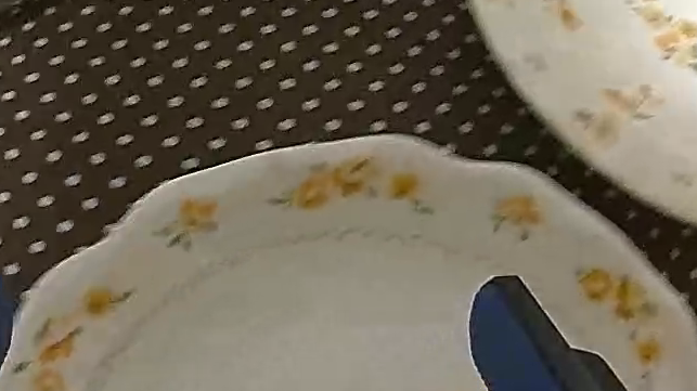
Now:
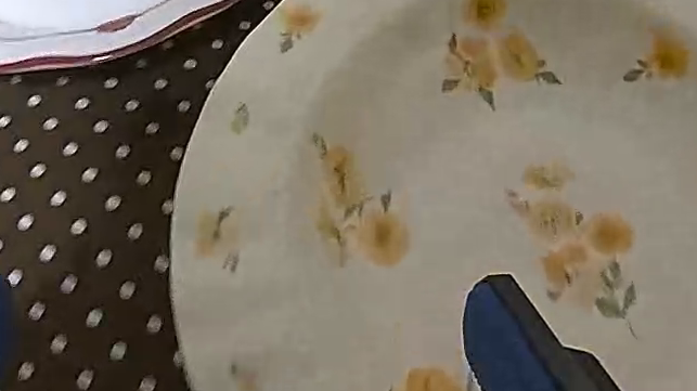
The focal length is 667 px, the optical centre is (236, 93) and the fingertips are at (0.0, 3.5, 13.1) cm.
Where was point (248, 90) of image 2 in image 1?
out of view
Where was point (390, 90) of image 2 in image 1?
out of view
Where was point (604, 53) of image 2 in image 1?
out of view
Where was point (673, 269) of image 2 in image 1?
out of view
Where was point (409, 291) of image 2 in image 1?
[586, 47]
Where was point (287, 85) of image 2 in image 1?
out of view
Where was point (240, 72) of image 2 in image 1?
out of view
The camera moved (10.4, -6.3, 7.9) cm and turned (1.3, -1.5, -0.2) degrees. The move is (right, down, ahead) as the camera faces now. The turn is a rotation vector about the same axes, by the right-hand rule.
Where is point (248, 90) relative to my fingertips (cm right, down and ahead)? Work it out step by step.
Match in image 1: out of view, so can't triangulate
Estimated depth ≈ 16.7 cm
Right of the camera = (x − centre x) × depth / focal length = (248 − 236) × 16.7 / 667 = 0.3 cm
Down from the camera = (y − centre y) × depth / focal length = (90 − 93) × 16.7 / 667 = -0.1 cm
Offset = (right, down, depth) − fingertips = (0.3, -0.1, 16.7) − (0.0, 3.5, 13.1) = (0.3, -3.6, 3.6) cm
Between the fingers? no
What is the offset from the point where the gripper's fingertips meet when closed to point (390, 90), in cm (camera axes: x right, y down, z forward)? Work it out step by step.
Match in image 1: out of view, so can't triangulate
Estimated depth ≈ 18.2 cm
Right of the camera = (x − centre x) × depth / focal length = (390 − 236) × 18.2 / 667 = 4.2 cm
Down from the camera = (y − centre y) × depth / focal length = (90 − 93) × 18.2 / 667 = -0.1 cm
Offset = (right, down, depth) − fingertips = (4.2, -0.1, 18.2) − (0.0, 3.5, 13.1) = (4.2, -3.6, 5.1) cm
Between the fingers? no
